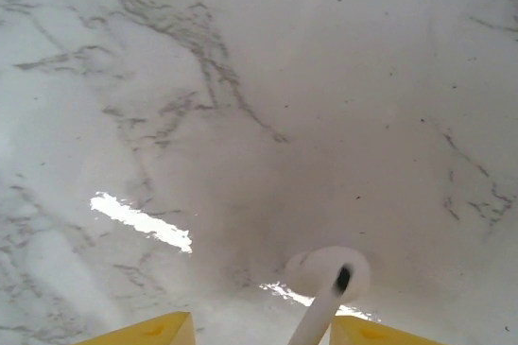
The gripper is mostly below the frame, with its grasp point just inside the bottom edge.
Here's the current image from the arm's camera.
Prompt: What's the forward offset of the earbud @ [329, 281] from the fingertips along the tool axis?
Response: about 1.9 cm

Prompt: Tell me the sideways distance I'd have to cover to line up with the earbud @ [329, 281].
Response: right by 2.0 cm

